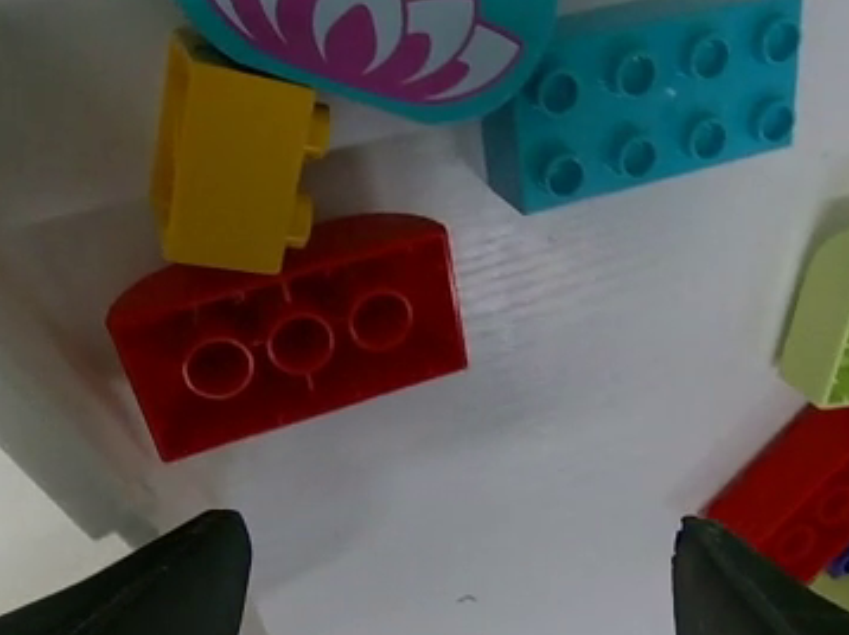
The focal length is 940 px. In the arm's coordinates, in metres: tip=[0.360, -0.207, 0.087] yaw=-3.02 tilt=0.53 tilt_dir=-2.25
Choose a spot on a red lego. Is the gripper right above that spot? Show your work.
Red lego: pixel (231, 354)
Where the gripper would land: (361, 406)
Error right in the picture ~ -0.022 m
Error up in the picture ~ 0.014 m
Picture right, in the arm's axes = (cos(yaw), sin(yaw)) = (cos(-3.02), sin(-3.02)) = (-0.993, -0.121)
Picture up, in the arm's axes = (-sin(yaw), cos(yaw)) = (0.121, -0.993)
Move = error right * picture right + error up * picture up = -0.022 * (-0.993, -0.121) + 0.014 * (0.121, -0.993) = (0.024, -0.011) m
Goal = tip + move = (0.360, -0.207) + (0.024, -0.011) = (0.384, -0.218) m
Length of the move = sqrt(0.024**2 + (-0.011)**2) = 0.026 m
Lined up (within 0.02 m)? 0.026 >= 0.02, so no
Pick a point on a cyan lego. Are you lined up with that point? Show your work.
Cyan lego: pixel (667, 86)
Where the gripper would land: (361, 406)
Error right in the picture ~ 0.065 m
Error up in the picture ~ 0.057 m
Picture right, in the arm's axes = (cos(yaw), sin(yaw)) = (cos(-3.02), sin(-3.02)) = (-0.993, -0.121)
Picture up, in the arm's axes = (-sin(yaw), cos(yaw)) = (0.121, -0.993)
Move = error right * picture right + error up * picture up = 0.065 * (-0.993, -0.121) + 0.057 * (0.121, -0.993) = (-0.058, -0.064) m
Goal = tip + move = (0.360, -0.207) + (-0.058, -0.064) = (0.302, -0.271) m
Length of the move = sqrt((-0.058)**2 + (-0.064)**2) = 0.086 m
Lined up (within 0.02 m)? 0.086 >= 0.02, so no
